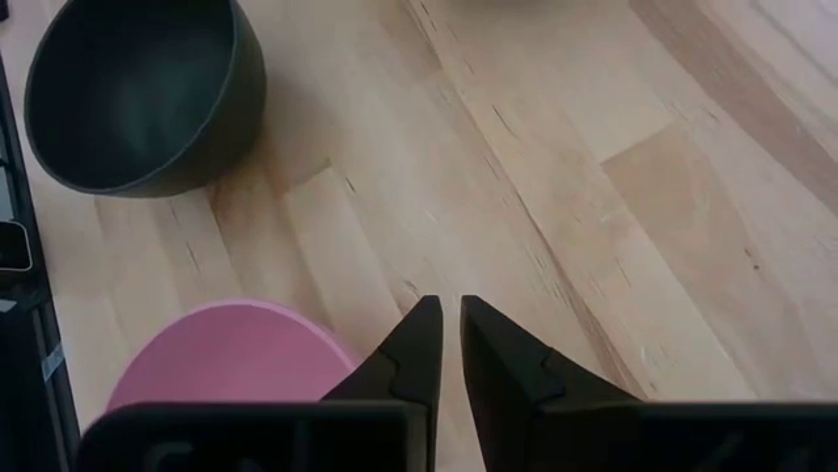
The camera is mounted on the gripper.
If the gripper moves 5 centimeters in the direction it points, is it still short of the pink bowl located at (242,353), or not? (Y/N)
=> Y
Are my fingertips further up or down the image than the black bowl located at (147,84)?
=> The fingertips are further down in the image.
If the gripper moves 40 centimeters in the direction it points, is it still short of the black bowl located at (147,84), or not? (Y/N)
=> N
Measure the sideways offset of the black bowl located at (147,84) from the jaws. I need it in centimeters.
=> Estimate: 19.8 centimeters to the left.
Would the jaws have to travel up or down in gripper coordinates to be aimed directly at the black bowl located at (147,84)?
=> Shift up.
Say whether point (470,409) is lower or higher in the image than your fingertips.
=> In the image, point (470,409) appears lower than the fingertips.
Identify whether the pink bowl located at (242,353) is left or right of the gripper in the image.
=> The answer is left.
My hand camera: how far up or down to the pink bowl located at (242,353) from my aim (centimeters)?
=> Should be 8.2 centimeters down.
